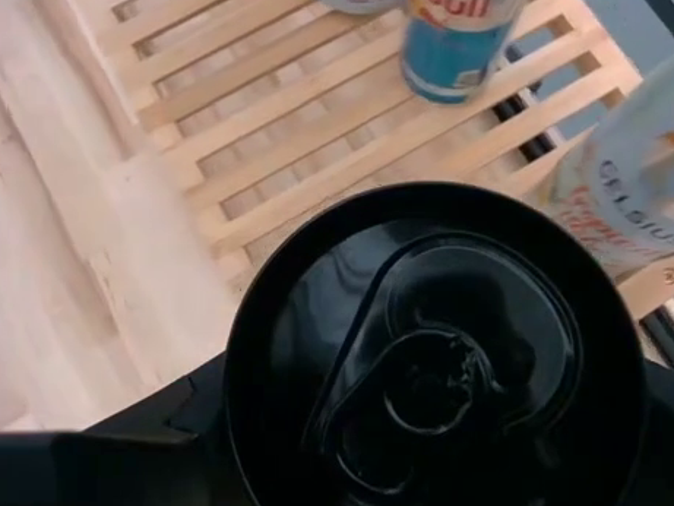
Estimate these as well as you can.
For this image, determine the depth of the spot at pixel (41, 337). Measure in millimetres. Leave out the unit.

422

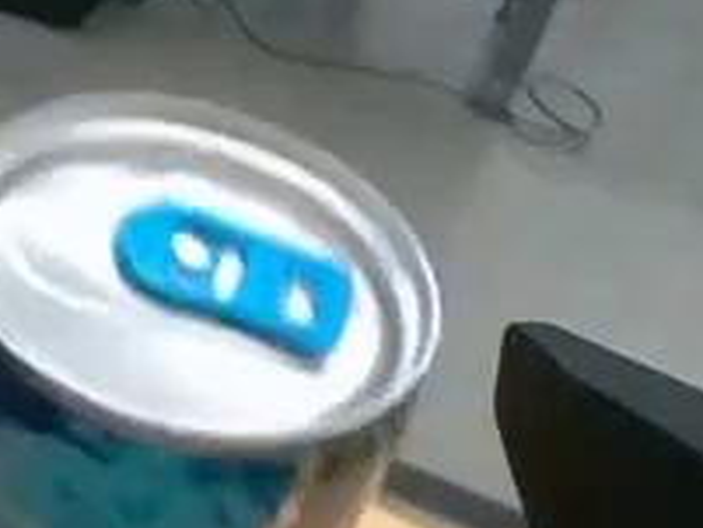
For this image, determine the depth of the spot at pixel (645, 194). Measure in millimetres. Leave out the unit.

2698

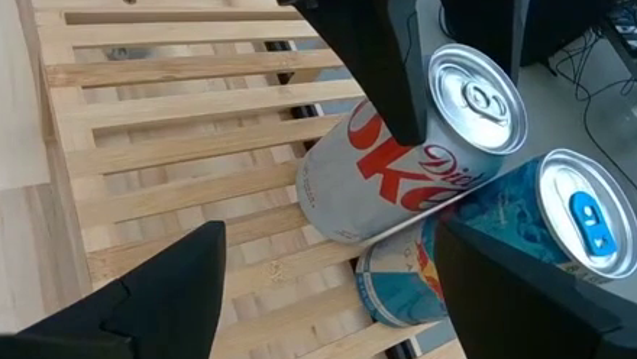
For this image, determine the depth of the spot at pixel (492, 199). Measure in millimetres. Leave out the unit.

197

